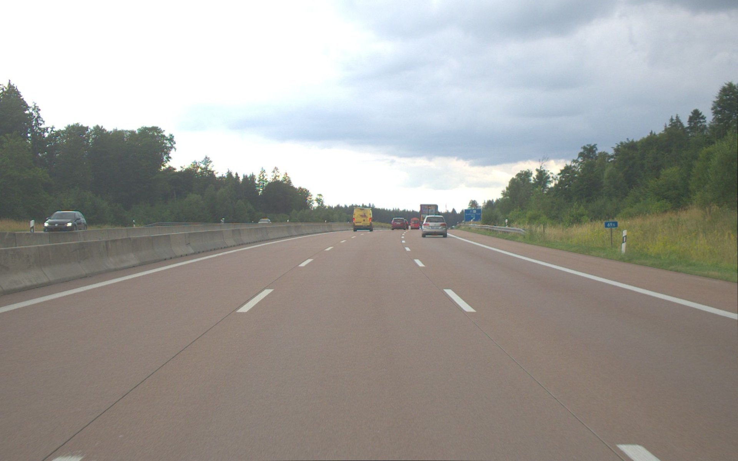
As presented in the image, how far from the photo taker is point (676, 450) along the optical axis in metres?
8.56

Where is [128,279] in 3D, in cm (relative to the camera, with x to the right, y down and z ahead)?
(-518, 116, 2871)

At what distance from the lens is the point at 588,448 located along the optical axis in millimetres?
8580

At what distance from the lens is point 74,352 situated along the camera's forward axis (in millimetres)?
14153

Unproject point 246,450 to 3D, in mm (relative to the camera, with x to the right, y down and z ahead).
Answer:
(-769, 1428, 8430)

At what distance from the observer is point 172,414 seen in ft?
32.2

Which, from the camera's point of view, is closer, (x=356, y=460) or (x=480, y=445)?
(x=356, y=460)

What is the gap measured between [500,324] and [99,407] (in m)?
8.76

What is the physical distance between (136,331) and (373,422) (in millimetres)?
7730

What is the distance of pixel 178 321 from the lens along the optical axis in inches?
716

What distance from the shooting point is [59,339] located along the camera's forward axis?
50.8ft

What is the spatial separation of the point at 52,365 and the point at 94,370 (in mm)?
574

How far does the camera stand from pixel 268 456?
816 centimetres

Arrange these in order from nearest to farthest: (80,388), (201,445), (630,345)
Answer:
(201,445)
(80,388)
(630,345)

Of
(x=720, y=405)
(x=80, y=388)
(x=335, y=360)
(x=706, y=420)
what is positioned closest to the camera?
(x=706, y=420)

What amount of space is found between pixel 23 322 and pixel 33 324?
0.54 m

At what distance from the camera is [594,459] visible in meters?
8.23

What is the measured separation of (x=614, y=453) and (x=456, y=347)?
652cm

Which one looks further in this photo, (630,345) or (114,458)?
(630,345)

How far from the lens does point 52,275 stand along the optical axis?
26.7 metres

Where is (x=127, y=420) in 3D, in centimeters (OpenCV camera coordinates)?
(-175, 141, 963)

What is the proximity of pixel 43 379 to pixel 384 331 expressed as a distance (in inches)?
231

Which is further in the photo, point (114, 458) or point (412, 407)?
point (412, 407)
